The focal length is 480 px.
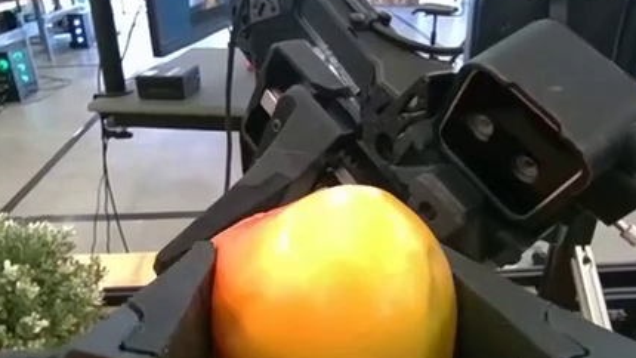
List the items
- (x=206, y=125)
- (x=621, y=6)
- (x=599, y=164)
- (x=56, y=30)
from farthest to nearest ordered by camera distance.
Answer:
(x=56, y=30)
(x=206, y=125)
(x=621, y=6)
(x=599, y=164)

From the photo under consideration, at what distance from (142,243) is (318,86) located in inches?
92.15

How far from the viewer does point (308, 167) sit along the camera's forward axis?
0.557ft

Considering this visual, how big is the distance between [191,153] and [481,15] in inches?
126.62

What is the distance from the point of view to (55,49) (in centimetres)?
532.7

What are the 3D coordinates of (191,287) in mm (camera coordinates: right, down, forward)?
(-22, 18, 80)

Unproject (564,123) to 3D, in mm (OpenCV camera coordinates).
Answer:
(68, -16, 139)

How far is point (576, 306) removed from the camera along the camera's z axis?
2.115 feet

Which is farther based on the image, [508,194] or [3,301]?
[3,301]

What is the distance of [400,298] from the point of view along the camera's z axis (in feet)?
0.259

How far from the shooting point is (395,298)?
0.258ft

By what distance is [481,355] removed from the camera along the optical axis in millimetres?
84

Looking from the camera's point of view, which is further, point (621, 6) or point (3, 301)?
point (3, 301)

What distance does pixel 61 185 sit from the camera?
285.5 cm

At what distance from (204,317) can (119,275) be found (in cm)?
67.8

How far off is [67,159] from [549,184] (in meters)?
3.539

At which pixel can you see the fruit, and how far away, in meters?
(336, 306), 0.078 meters

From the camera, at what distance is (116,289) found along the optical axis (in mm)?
650
